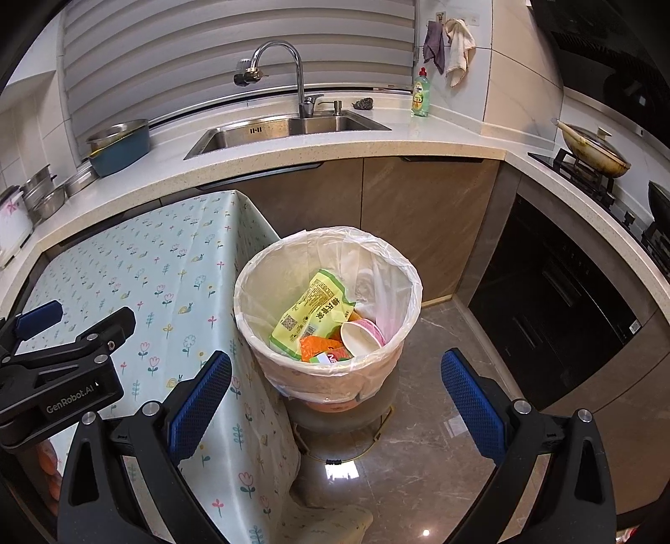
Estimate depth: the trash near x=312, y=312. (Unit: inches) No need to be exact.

17

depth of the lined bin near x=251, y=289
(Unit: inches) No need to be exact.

14

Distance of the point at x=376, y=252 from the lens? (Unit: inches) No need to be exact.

16

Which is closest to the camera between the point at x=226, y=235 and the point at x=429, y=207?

point at x=226, y=235

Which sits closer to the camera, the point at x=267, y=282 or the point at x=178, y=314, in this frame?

point at x=178, y=314

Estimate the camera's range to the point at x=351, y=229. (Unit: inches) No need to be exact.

16

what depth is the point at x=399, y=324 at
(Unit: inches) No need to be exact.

15

